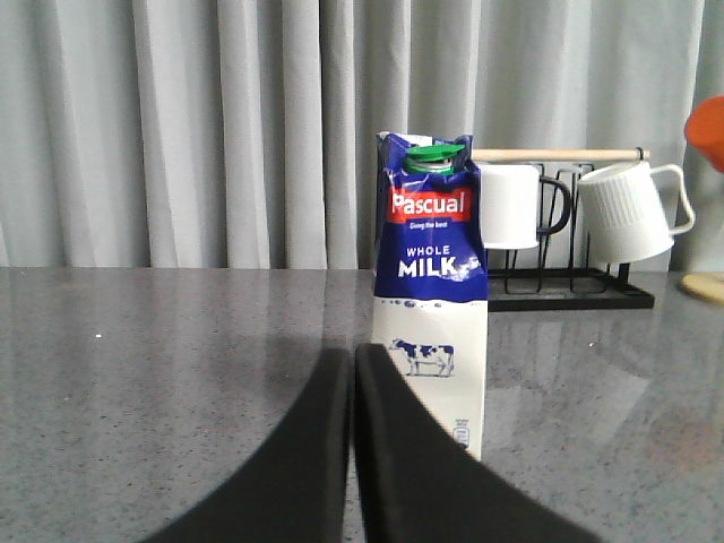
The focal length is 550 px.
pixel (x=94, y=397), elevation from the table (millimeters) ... 0
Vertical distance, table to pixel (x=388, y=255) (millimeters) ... 134
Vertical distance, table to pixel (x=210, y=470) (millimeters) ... 0
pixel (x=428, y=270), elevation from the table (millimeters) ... 126
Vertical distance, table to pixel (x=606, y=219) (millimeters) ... 106
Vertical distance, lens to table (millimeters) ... 210
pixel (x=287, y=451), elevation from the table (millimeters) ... 166
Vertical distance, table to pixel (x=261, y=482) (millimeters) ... 166
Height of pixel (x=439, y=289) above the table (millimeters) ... 114
